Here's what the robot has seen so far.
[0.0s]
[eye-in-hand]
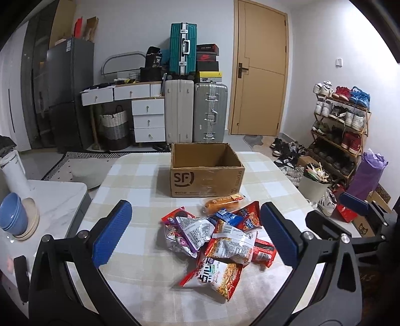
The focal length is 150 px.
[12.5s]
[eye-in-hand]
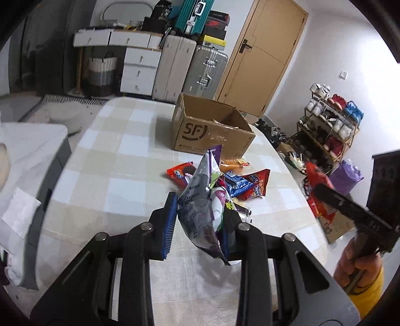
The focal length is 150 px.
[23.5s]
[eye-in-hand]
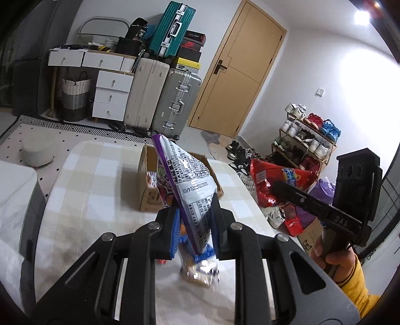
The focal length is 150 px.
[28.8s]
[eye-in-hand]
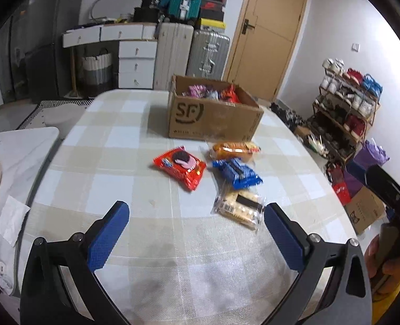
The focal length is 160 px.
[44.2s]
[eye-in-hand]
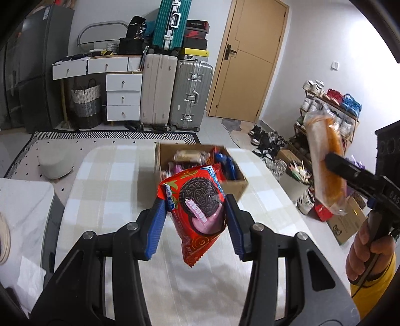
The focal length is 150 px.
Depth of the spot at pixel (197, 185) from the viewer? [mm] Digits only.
112
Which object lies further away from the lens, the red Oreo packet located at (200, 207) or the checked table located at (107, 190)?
checked table
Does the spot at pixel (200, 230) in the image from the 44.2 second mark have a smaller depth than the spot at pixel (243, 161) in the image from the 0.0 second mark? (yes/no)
yes
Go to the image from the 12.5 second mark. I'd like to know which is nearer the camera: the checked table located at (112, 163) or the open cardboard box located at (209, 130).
checked table
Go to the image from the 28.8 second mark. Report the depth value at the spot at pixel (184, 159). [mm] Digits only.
281
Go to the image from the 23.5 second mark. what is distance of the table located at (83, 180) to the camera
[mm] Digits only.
360
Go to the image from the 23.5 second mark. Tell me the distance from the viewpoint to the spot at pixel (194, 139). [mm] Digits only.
1989
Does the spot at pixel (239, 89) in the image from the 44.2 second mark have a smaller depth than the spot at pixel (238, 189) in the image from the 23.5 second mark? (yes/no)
no
